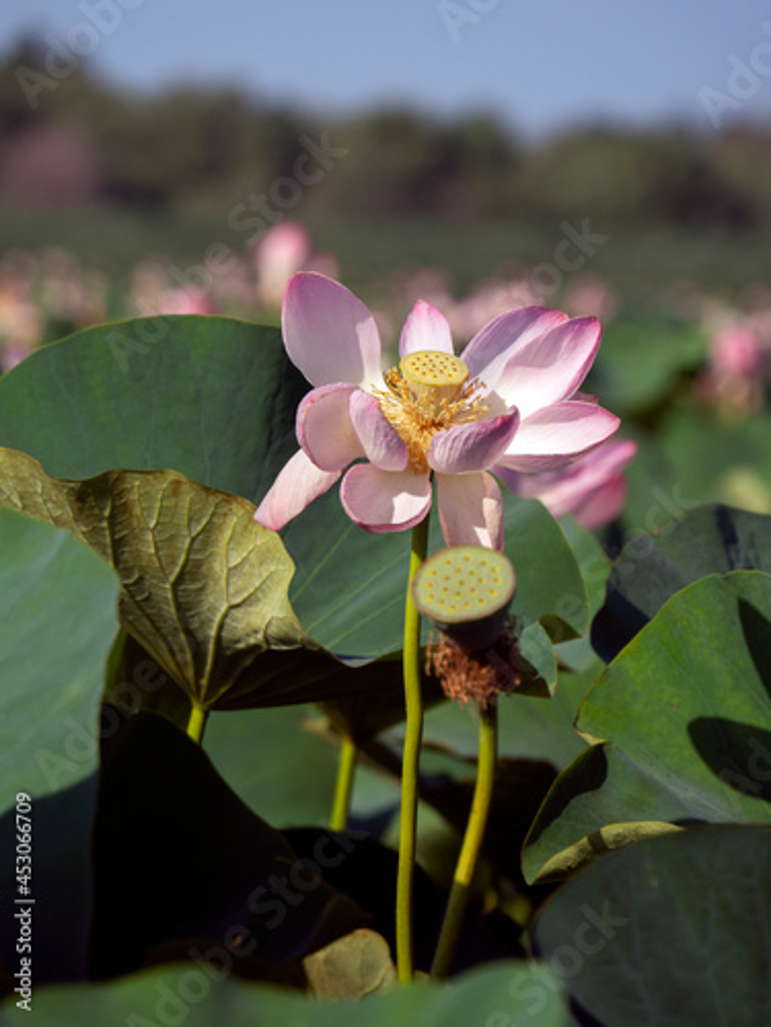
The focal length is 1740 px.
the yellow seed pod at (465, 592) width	0.06 m
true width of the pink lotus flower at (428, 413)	0.22 m
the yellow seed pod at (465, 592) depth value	1.04 m
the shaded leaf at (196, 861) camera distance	1.18 m
